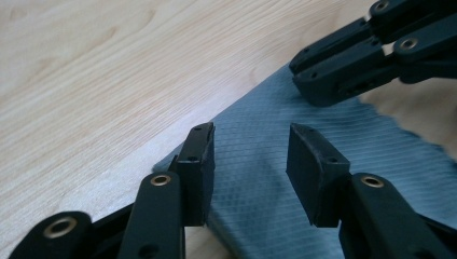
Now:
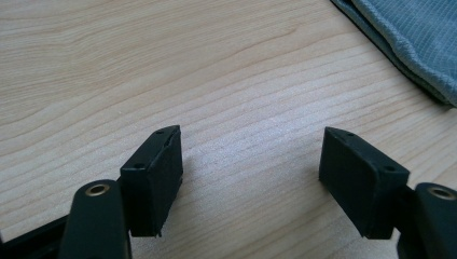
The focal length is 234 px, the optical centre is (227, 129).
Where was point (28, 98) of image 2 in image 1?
out of view
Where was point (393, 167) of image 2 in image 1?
on the gripper
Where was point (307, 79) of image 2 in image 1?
out of view
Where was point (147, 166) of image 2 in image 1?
on the gripper
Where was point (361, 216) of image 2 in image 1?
on the gripper
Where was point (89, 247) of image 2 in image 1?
on the gripper
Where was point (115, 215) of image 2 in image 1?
on the gripper
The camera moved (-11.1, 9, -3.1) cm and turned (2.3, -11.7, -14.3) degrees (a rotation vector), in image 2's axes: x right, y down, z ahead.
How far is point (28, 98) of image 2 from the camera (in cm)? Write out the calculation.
Same point in image 1: out of view, so can't triangulate
Estimated depth ≈ 12.6 cm
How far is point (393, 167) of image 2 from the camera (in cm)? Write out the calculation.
Same point in image 1: it moves with the camera, so can't triangulate
Estimated depth ≈ 6.3 cm
